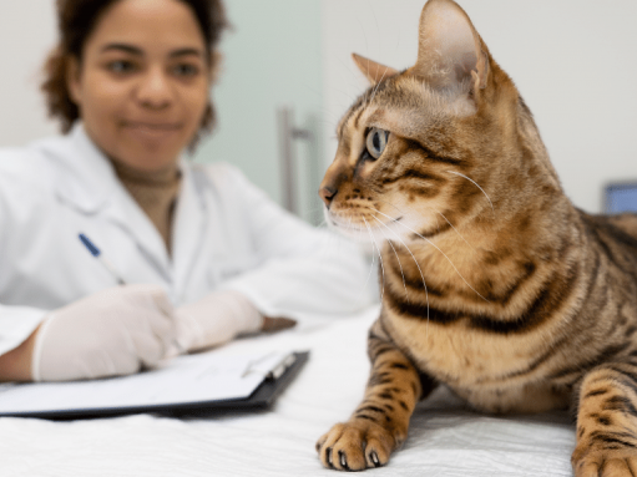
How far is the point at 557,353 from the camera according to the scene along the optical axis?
465 millimetres

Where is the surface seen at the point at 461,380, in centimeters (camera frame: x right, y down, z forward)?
(12, 12, 49)

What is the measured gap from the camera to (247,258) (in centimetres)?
134

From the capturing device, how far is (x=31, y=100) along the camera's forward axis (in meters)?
1.83

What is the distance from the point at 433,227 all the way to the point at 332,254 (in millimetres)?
772

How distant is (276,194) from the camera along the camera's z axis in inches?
76.2

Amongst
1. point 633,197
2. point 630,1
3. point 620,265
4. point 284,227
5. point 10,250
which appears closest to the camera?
point 630,1

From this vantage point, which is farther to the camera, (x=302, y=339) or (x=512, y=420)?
(x=302, y=339)

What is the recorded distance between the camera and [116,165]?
46.7 inches

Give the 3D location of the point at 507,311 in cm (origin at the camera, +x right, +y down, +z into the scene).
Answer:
(15, 6, 46)

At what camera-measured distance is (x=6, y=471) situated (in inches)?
15.1

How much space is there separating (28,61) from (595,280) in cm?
187

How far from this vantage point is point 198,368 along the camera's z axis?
0.65 m

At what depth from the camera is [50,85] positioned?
4.23 feet

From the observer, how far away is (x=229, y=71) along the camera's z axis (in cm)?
175

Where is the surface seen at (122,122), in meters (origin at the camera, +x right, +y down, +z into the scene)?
(-0.38, -0.22, 1.08)

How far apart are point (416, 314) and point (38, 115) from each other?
1759 millimetres

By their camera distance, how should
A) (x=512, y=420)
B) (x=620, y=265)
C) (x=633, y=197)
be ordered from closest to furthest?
(x=512, y=420) < (x=620, y=265) < (x=633, y=197)

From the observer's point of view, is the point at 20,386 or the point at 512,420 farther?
the point at 20,386

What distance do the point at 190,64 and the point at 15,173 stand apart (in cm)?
39

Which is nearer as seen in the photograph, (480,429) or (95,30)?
(480,429)

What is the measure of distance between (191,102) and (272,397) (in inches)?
29.2

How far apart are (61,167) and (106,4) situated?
1.07ft
